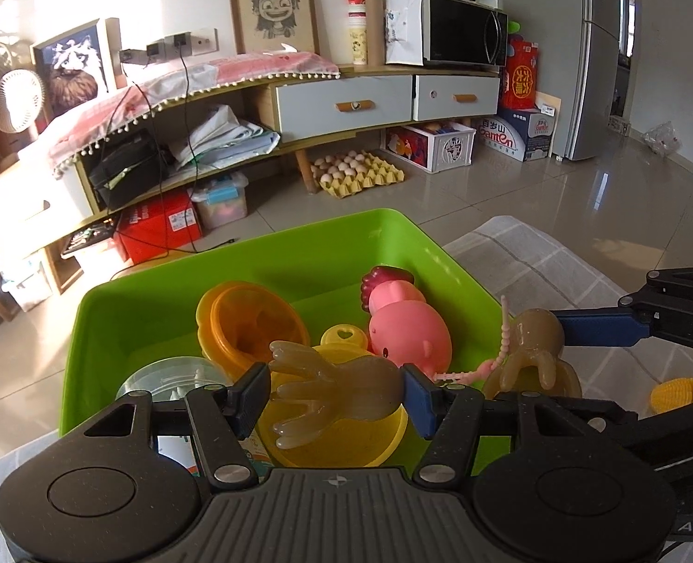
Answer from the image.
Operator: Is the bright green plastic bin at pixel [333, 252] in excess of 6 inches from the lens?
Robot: yes
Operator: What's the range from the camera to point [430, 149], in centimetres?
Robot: 120.2 centimetres
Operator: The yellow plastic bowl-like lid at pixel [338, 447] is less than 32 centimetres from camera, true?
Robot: yes
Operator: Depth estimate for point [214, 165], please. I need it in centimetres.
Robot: 84.1 centimetres
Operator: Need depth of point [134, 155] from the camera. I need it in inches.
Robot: 27.5 inches
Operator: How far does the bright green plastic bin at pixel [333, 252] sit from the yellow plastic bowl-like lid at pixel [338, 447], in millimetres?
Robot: 151 millimetres
